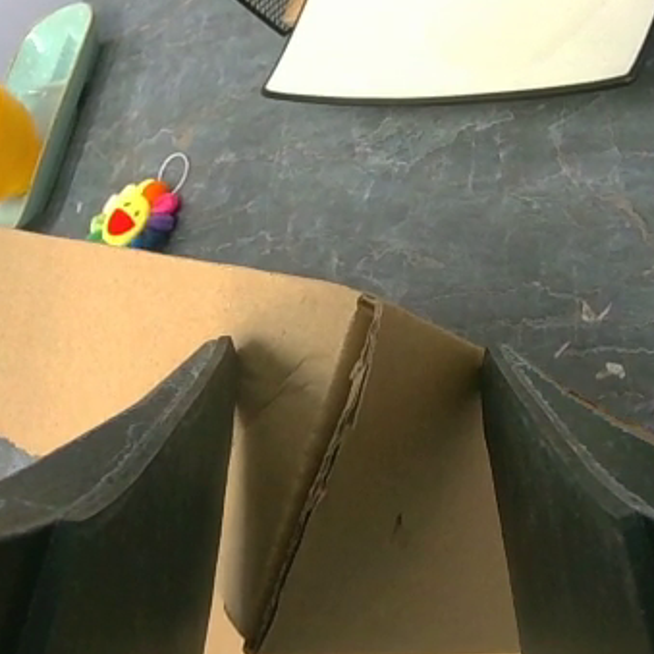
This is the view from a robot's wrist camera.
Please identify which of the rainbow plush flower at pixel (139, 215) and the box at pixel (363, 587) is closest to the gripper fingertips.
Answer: box
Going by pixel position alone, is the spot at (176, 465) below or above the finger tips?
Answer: below
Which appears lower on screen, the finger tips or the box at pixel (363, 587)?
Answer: the box at pixel (363, 587)
